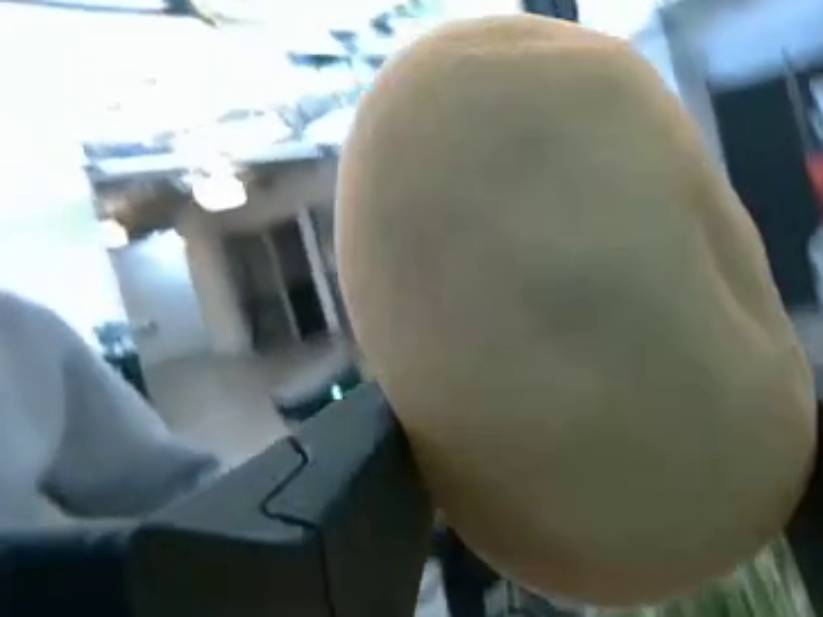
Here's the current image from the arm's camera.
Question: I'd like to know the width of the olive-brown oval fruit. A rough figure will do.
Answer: 2 inches

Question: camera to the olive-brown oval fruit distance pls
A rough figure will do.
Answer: 3 inches

